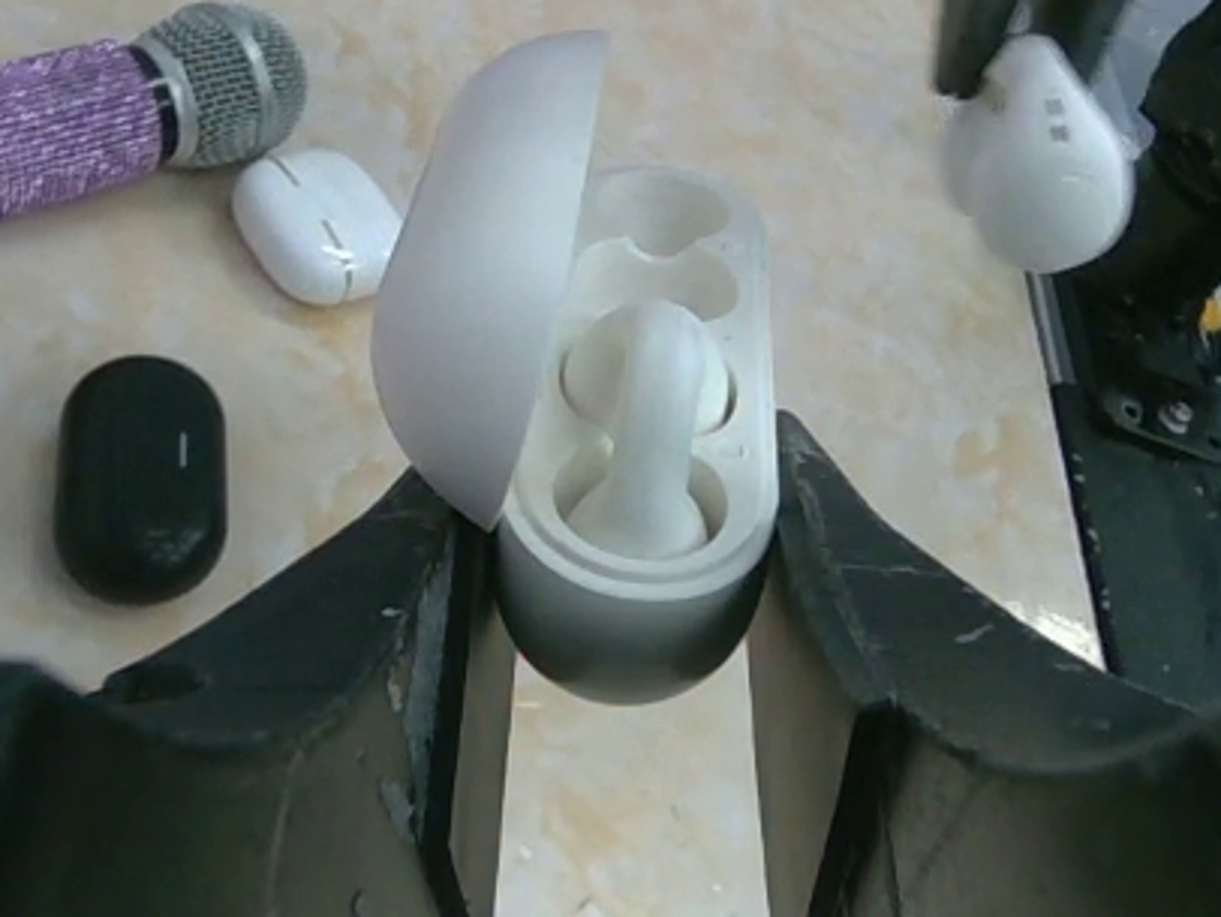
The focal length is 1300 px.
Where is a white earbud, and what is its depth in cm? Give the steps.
Position in the image: (1033, 148)
Edges: (982, 91), (1099, 251)
Span in the image = √((1099 − 982)² + (251 − 91)²) = 198 px
Physical span ≈ 2.1 cm
Distance = focal length × physical span ÷ span in the image = 1300 × 2.1 ÷ 198 = 13.8 cm
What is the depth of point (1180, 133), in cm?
51.5
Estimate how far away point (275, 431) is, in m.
0.358
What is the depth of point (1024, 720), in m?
0.074
